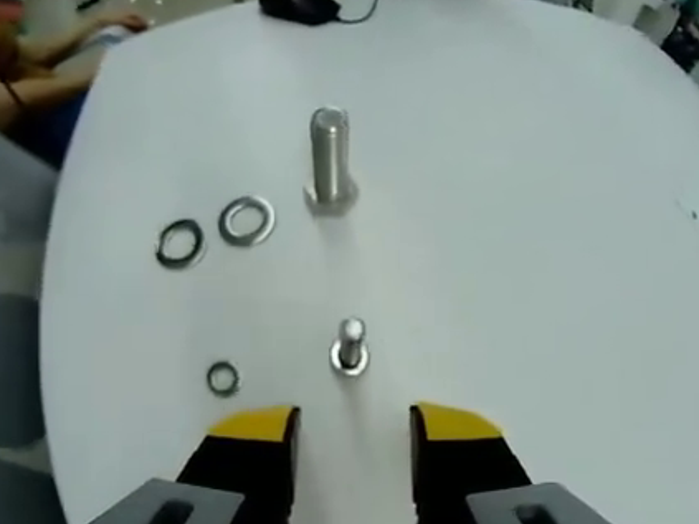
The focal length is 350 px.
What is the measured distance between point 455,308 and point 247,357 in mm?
116

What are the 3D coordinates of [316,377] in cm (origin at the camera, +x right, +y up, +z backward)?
(-1.6, -5.9, -17.0)

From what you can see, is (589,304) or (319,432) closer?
(319,432)

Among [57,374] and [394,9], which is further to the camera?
[394,9]

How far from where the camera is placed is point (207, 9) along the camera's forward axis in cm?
204.5

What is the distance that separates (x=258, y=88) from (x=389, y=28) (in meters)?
0.181

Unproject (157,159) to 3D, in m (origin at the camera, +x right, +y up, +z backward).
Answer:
(-0.149, 0.079, -0.236)

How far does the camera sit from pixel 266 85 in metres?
0.278

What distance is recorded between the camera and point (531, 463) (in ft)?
0.486

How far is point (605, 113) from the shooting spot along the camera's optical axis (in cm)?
29.5

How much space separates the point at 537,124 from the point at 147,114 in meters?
0.357

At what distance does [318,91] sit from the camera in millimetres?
272

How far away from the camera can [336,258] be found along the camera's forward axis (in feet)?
0.661

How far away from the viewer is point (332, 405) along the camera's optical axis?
16.4cm

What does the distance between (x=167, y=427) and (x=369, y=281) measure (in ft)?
0.454

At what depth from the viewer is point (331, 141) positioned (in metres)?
0.166

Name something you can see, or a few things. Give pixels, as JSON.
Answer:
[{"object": "small bolt", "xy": [347, 346]}]

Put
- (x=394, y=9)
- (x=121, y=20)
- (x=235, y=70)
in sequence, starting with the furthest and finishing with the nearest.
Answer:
(x=121, y=20)
(x=394, y=9)
(x=235, y=70)
